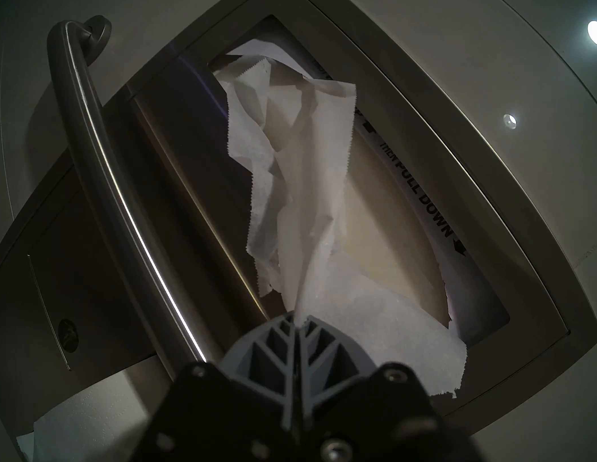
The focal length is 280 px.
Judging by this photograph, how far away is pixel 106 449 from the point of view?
178mm

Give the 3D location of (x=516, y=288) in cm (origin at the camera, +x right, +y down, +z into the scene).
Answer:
(15.0, 3.9, 17.1)

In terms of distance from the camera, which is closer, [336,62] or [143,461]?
[143,461]

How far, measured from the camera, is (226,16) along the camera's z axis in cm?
24.7

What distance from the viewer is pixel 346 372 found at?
73 millimetres

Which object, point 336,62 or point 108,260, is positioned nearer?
point 336,62

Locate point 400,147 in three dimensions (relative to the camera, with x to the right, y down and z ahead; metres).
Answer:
(0.075, -0.062, 0.199)

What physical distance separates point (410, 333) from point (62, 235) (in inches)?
13.96

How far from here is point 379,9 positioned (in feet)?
0.715

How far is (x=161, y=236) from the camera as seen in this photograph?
9.53 inches

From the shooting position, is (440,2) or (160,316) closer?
(160,316)

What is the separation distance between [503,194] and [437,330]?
0.105 meters

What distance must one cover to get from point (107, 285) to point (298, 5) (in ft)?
1.052

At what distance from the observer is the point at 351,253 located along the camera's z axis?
0.208 metres

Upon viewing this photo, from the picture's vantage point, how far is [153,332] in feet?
0.533

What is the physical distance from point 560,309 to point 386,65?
0.223 meters

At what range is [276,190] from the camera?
7.39 inches

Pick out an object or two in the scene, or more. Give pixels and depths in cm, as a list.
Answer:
- cover (292, 214): 16.7 cm
- dispenser (551, 278): 16.6 cm
